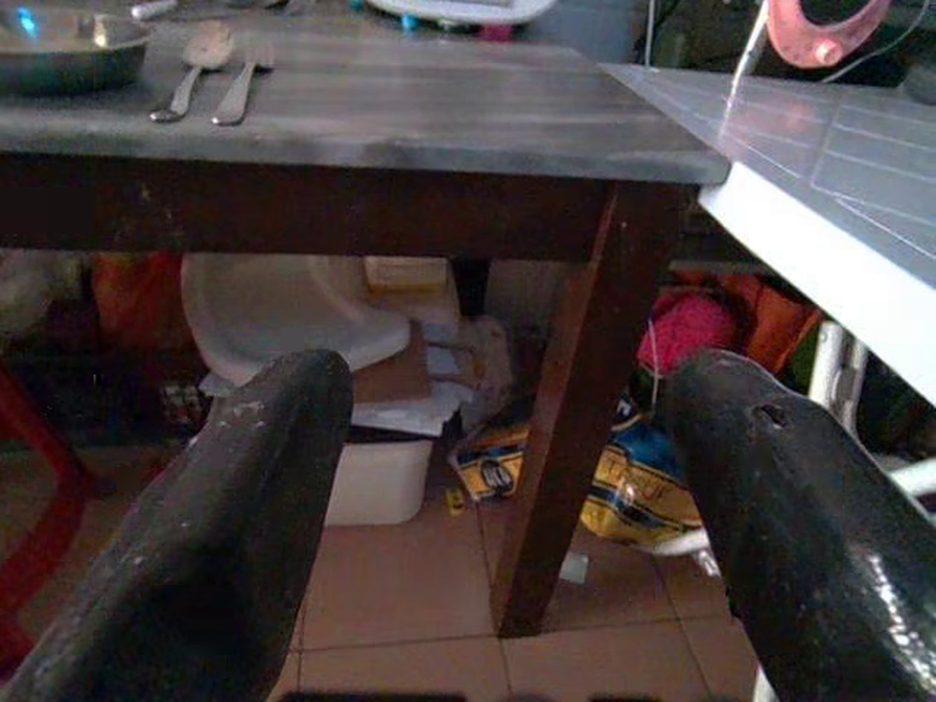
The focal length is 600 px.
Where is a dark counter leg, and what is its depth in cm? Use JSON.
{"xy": [609, 296], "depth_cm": 47.8}
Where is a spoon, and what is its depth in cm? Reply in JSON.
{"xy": [209, 50], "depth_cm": 47.6}
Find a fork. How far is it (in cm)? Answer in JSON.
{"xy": [258, 59], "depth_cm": 49.7}
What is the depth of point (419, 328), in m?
0.93
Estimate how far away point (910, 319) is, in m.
0.27
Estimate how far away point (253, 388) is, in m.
0.08
